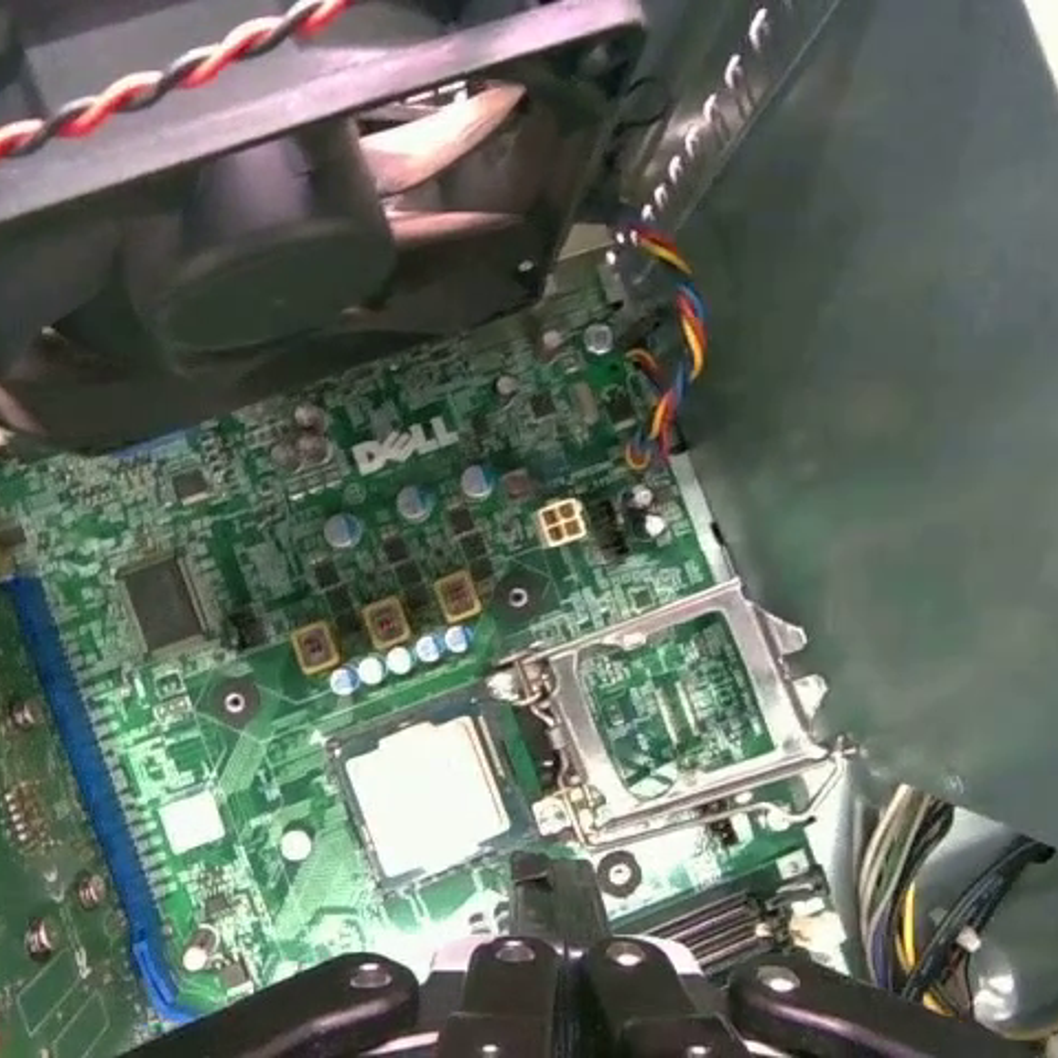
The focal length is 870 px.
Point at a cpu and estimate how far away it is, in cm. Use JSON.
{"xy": [424, 794], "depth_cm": 21.3}
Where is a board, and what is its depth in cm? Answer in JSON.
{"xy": [261, 642], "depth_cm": 21.7}
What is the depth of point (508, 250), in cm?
15.2
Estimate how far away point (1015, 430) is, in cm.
11.3
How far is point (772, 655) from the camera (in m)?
0.201
